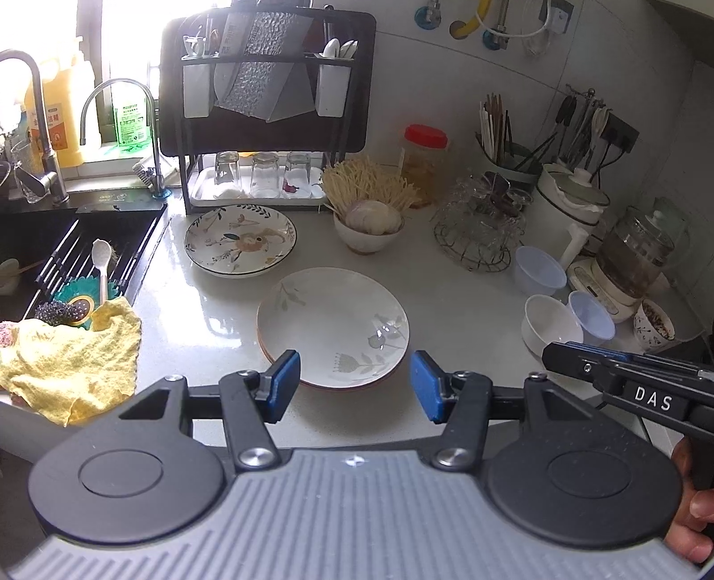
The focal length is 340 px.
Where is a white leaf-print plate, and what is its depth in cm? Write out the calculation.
Pixel: (333, 326)
Edge pixels: (256, 324), (409, 331)
Size in the image = √((409 - 256)² + (331 - 324)²) = 153 px
Actual size ≈ 18.4 cm
Depth = focal length · actual size / size in the image = 340 · 18.4 / 153 = 40.9 cm
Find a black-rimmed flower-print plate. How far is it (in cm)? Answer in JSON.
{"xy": [241, 239], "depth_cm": 52.8}
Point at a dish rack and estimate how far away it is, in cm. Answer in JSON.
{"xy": [256, 60], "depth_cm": 40.8}
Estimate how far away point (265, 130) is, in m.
0.540
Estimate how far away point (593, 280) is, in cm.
59.4
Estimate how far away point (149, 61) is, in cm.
45.7
